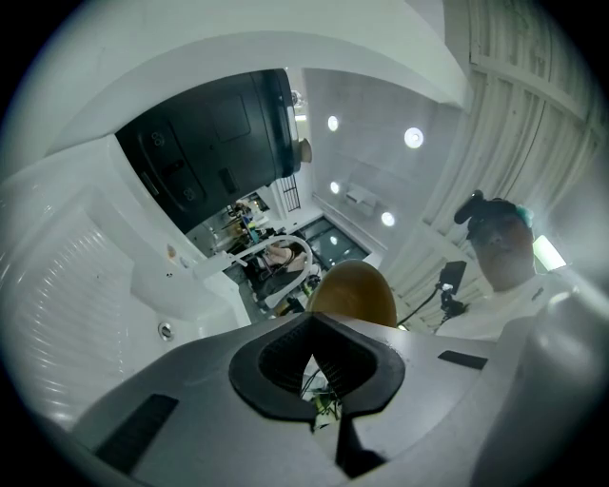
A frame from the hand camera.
Q1. Guess how far the surface at 222,126 is from the lens. Roughly is fine.
A1. 38 cm.

Q2. Can you tell how far the surface at 366,278 is from the camera? Roughly is fine.
A2. 15 cm.

Q3. Camera distance of the surface at 250,153? Roughly is fine.
A3. 50 cm.

Q4. How far away does the surface at 315,195 sit from the point where this was shot? Roughly is fine.
A4. 705 cm.

Q5. Range to the surface at 337,220? Roughly is fine.
A5. 644 cm.

Q6. Please compare the surface at 387,293 and the surface at 362,182 and say which is nearer to the camera.
A6. The surface at 387,293.

